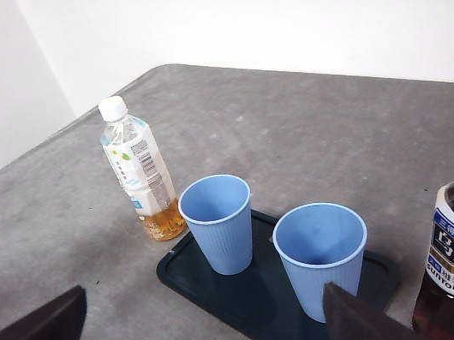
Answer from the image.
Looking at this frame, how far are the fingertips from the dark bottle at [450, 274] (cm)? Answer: 24.1 centimeters
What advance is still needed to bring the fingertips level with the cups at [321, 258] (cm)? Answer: 26.7 centimeters
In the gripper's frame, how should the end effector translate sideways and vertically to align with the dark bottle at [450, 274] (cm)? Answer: 17.9 centimeters to the right, 7.8 centimeters down
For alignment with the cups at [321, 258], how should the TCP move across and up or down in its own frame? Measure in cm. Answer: 12.8 centimeters to the right, 13.5 centimeters down
